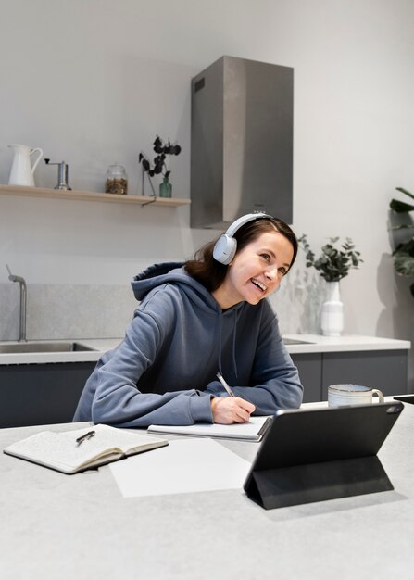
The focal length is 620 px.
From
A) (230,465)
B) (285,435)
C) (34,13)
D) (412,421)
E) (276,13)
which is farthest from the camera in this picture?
(276,13)

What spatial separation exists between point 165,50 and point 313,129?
1.06 meters

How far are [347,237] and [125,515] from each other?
10.9 ft

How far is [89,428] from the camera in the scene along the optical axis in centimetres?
134

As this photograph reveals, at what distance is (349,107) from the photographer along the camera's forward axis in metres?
4.03

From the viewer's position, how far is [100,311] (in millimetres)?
3270

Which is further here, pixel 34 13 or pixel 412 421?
pixel 34 13

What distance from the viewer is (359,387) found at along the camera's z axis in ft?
4.57

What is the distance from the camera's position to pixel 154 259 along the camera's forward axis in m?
3.42

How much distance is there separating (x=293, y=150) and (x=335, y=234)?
68 centimetres

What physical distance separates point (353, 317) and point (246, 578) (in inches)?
136

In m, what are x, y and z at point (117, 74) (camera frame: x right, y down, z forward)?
(-0.48, -1.16, 3.31)

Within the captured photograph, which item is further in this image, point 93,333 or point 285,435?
point 93,333

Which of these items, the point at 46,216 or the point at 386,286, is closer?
the point at 46,216

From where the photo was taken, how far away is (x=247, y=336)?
1.81 meters

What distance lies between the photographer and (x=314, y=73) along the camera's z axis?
3906mm

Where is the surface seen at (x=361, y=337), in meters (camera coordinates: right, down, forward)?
(0.91, 0.28, 3.63)

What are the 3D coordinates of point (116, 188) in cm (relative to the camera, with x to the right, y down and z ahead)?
(-47, -52, 315)

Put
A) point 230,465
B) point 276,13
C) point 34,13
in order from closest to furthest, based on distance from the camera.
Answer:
point 230,465, point 34,13, point 276,13

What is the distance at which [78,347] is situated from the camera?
3.00 m

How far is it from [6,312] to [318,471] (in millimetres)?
2388

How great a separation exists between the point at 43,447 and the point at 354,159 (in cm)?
335

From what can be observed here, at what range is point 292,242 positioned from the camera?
1726mm
